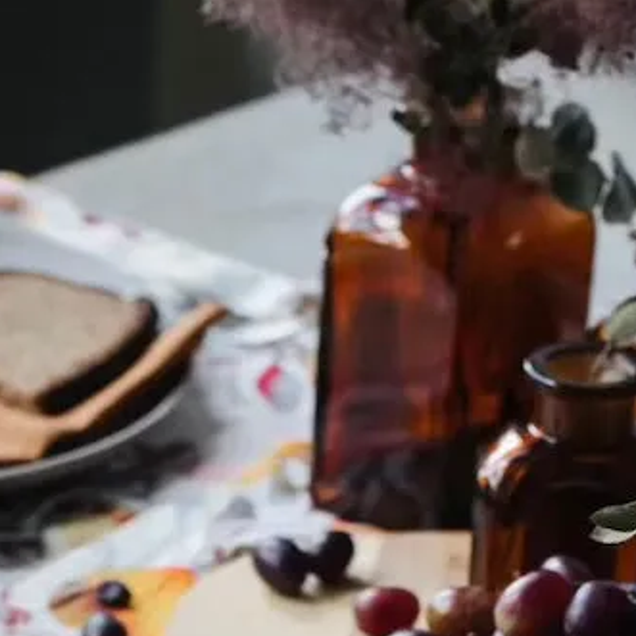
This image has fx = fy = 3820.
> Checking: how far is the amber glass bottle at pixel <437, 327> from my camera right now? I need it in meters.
The depth at the amber glass bottle at pixel <437, 327> is 1.41 metres.
